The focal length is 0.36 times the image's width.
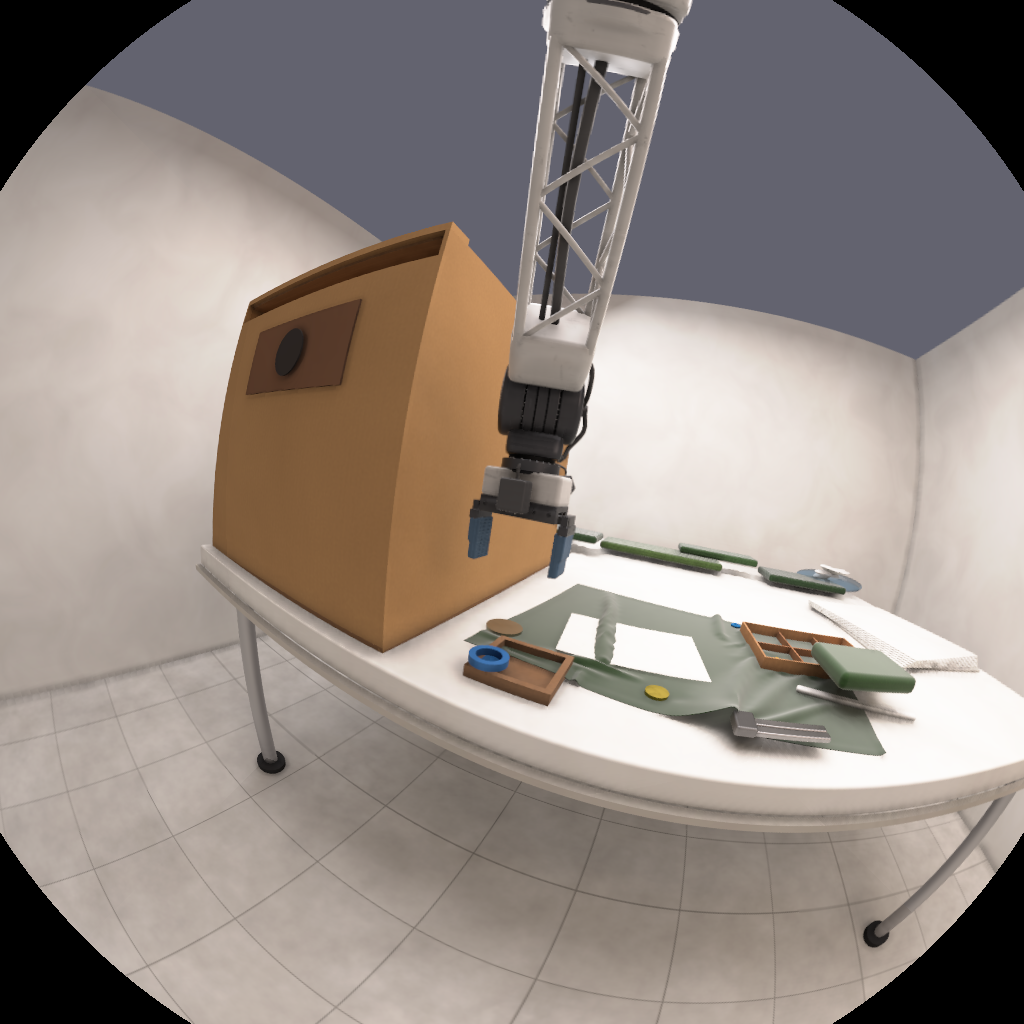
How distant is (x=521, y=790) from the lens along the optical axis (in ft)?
3.174

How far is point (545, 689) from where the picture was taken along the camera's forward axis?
1.321ft

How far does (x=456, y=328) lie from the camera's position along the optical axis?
1.546 ft

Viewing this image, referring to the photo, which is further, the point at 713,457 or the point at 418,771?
the point at 713,457

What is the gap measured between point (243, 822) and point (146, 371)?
1.559m

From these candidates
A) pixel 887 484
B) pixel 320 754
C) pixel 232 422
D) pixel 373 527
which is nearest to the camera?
pixel 373 527

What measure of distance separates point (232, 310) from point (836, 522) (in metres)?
3.362

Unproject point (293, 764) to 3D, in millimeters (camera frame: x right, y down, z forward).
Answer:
(-714, 825, 836)

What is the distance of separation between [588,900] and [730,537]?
6.342 ft

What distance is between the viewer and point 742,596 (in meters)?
1.041

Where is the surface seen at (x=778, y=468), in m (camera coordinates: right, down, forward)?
(1.581, -0.258, 1.749)

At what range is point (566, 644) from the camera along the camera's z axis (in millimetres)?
560

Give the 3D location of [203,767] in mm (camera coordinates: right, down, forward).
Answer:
(-971, 804, 641)

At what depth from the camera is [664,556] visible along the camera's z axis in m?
1.431

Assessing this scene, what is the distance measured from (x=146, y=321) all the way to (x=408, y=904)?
2028mm

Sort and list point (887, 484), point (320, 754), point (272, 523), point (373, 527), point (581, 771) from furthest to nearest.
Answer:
point (887, 484) > point (320, 754) > point (272, 523) > point (373, 527) > point (581, 771)

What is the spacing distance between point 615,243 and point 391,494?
0.363m

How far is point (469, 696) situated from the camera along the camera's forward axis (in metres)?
0.393

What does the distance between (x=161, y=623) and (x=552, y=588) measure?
5.397ft

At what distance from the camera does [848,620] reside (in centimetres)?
72.1

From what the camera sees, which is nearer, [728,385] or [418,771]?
[418,771]

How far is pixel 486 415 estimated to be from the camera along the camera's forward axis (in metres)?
0.604

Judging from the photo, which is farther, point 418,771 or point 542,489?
point 418,771
